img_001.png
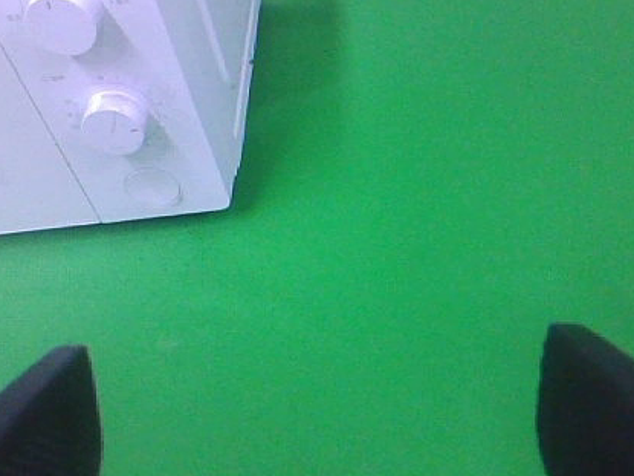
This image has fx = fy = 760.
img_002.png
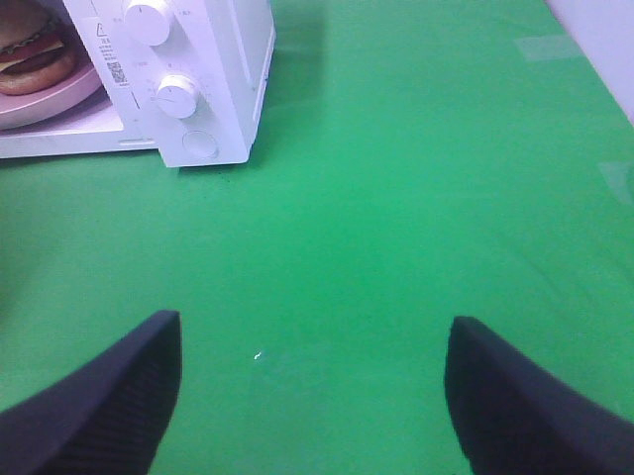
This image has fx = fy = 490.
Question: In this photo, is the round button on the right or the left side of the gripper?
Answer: Left.

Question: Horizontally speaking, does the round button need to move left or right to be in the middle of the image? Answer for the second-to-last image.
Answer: Right.

